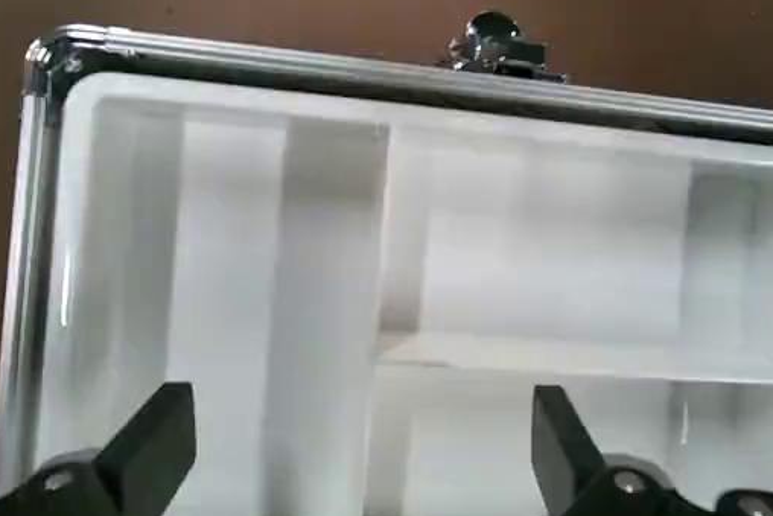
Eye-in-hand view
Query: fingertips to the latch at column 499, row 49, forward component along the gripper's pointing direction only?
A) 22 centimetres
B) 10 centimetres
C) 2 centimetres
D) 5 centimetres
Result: C
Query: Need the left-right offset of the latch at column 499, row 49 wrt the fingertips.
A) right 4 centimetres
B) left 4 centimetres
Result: A
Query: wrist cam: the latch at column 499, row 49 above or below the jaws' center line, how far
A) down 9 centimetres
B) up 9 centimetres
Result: B
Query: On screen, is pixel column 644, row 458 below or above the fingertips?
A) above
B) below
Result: B
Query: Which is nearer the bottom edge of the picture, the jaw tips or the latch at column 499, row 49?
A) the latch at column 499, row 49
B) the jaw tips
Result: B
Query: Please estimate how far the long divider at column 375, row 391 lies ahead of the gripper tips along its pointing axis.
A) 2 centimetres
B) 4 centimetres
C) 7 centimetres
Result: B
